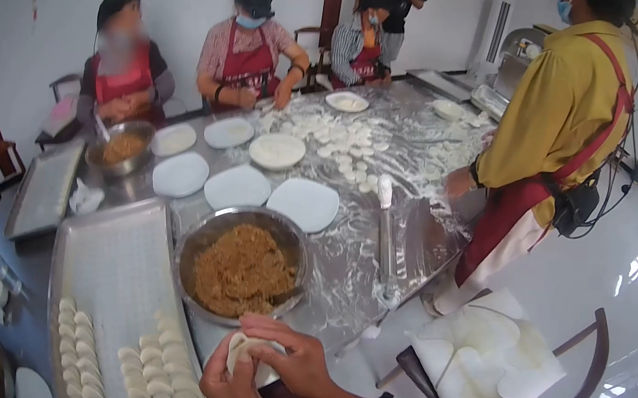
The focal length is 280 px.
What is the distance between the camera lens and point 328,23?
215.8 cm

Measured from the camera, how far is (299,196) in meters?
0.771

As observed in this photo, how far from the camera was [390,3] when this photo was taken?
4.286 ft

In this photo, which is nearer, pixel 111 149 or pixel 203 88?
pixel 111 149

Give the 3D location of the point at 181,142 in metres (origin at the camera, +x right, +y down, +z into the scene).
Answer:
(-0.482, -0.182, 0.890)

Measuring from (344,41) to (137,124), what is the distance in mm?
1207

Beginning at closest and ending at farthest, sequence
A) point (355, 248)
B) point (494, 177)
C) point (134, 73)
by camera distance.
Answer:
1. point (494, 177)
2. point (355, 248)
3. point (134, 73)

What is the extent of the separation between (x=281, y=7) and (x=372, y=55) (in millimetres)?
958

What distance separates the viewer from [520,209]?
54.6 centimetres

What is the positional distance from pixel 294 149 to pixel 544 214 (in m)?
0.715

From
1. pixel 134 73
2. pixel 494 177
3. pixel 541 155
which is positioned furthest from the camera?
pixel 134 73

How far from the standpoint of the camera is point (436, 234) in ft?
2.382

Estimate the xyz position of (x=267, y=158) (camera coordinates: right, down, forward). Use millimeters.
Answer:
(-149, -116, 809)

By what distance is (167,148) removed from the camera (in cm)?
86.6

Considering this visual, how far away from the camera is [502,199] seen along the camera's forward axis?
0.581 m

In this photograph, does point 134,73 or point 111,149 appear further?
point 134,73

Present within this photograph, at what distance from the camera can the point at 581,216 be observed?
0.465 metres

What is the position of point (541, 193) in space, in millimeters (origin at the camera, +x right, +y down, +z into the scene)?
(496, 3, 494)

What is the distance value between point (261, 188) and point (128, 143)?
1.628 feet

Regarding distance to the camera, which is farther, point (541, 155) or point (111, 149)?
point (111, 149)

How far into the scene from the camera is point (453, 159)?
976 mm

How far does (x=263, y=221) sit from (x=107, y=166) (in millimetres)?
617

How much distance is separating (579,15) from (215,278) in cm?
92.8
